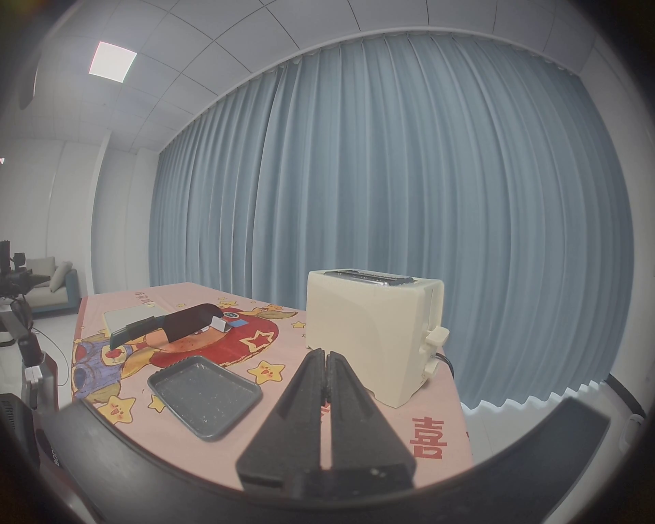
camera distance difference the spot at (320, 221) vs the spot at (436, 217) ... 24.4 centimetres
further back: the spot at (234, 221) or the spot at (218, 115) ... the spot at (218, 115)
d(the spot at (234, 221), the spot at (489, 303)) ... 181.2 centimetres
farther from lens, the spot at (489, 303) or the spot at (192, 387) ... the spot at (489, 303)
